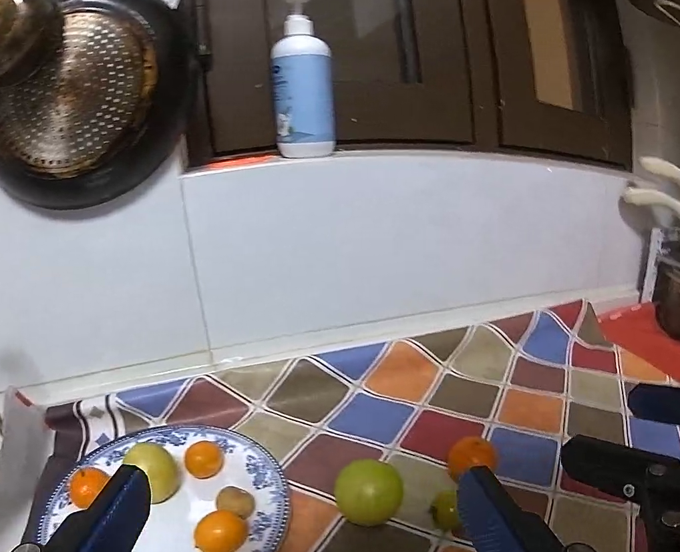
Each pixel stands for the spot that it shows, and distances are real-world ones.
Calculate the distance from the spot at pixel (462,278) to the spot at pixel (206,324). 30.7 cm
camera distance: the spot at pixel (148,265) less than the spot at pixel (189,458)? no
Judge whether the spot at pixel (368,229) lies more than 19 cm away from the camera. yes
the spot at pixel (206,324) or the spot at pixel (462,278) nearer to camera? the spot at pixel (206,324)
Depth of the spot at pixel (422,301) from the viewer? 48.6 cm
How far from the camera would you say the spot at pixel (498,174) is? 47.3 cm
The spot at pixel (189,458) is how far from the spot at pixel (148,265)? 19.3 cm
